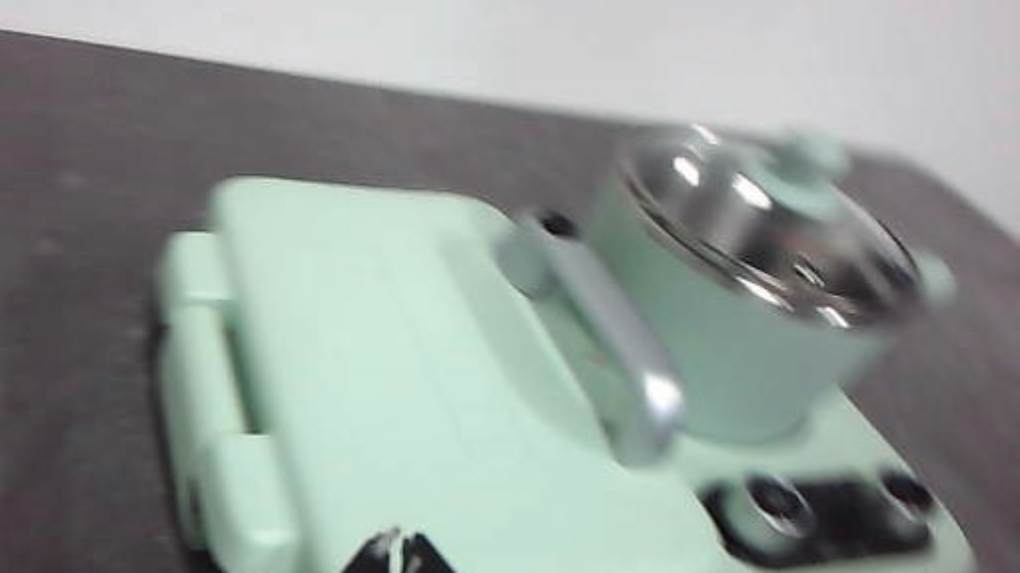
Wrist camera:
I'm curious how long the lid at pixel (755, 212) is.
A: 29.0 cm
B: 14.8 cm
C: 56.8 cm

B: 14.8 cm

